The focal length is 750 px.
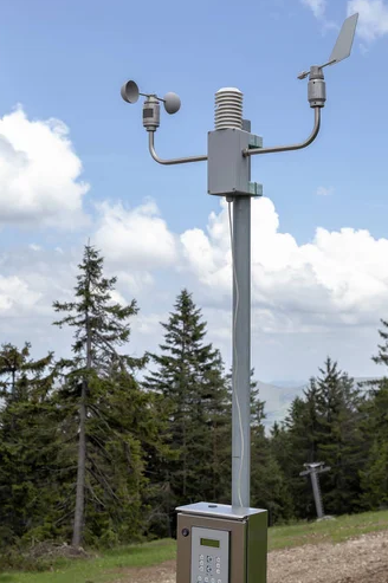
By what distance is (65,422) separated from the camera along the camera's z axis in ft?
62.0

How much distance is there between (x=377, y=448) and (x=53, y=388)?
19072 mm

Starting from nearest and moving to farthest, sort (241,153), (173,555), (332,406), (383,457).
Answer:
(241,153) → (173,555) → (383,457) → (332,406)

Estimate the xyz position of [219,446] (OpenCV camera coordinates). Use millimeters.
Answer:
(1229, 7497, 36123)

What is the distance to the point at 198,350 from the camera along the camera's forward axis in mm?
39179

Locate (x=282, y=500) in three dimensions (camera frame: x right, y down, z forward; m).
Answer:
(5.09, 12.10, 43.01)

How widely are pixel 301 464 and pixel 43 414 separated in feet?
95.0

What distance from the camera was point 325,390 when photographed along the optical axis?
46132mm

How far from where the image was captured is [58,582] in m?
13.0

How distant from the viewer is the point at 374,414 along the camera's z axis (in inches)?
1363

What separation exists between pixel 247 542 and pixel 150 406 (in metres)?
16.4

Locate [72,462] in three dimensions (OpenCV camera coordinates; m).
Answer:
(-3.34, 4.72, 20.63)

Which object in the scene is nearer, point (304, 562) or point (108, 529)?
point (304, 562)

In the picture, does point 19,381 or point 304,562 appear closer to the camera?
point 304,562

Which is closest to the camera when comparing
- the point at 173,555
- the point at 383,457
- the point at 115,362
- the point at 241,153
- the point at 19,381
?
the point at 241,153

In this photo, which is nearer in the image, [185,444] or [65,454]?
[65,454]

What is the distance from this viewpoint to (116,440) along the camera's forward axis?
18.8 m

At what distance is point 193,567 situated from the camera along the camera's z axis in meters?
4.36

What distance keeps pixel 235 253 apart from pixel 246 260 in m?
0.08

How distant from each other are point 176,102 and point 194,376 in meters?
33.8

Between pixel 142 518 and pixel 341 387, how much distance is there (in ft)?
70.2

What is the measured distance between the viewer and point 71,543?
1974 centimetres

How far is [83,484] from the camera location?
62.2 ft
